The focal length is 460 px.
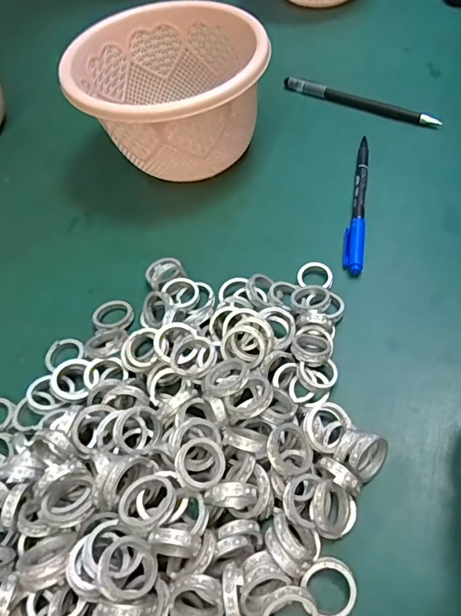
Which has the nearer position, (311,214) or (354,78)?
(311,214)

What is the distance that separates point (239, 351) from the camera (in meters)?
0.27

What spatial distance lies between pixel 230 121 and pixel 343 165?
3.96 inches

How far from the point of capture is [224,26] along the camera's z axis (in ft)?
1.21

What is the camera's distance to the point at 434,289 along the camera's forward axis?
0.29 metres

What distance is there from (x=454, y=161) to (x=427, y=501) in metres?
0.27

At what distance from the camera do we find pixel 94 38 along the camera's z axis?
365 millimetres

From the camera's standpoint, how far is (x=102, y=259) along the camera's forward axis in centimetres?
35.6

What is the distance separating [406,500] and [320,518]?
0.167 feet

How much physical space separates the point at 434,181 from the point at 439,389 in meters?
0.18

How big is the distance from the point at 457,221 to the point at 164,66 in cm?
28.4

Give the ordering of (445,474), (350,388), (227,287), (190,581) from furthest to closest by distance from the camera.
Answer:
(227,287), (350,388), (445,474), (190,581)

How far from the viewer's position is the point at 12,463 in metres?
0.26

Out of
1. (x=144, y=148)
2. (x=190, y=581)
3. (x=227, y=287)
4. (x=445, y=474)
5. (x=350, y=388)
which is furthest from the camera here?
(x=144, y=148)

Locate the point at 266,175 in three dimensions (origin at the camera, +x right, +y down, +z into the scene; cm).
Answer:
(3.2, -11.0, 37.3)

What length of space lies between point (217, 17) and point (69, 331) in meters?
0.27

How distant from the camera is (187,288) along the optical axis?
0.32 metres

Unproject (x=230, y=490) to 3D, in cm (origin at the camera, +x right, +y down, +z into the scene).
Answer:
(0.2, 8.1, 21.1)

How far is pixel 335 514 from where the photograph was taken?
8.92 inches

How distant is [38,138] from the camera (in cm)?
44.2

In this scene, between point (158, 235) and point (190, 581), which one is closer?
point (190, 581)

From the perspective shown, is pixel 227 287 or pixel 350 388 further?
pixel 227 287

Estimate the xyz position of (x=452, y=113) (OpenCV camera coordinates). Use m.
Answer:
(0.203, -0.177, 0.382)
